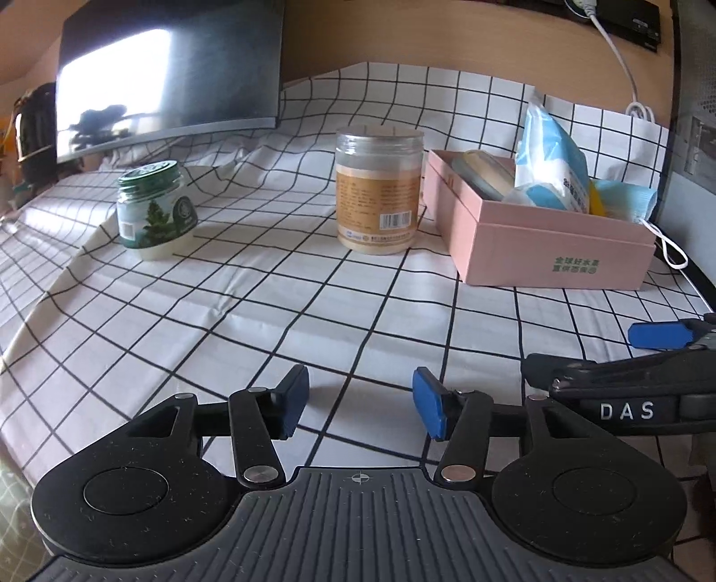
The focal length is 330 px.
Seen from the camera, the orange label at pixel (381,188) lies at a depth of 26.5 centimeters.
Seen from the camera, point (300,118) lies at a depth of 47.8 centimeters.
Seen from the camera, the green-lidded jar at pixel (155,204) lies at a depth of 26.9 centimeters.
Seen from the camera, the dark monitor at pixel (170,67) lies at a depth of 38.5 centimeters.
Seen from the camera, the pink box at pixel (551,251) lies at a depth of 22.7 centimeters.
Seen from the camera, point (319,86) lies at a depth of 45.0 centimeters.
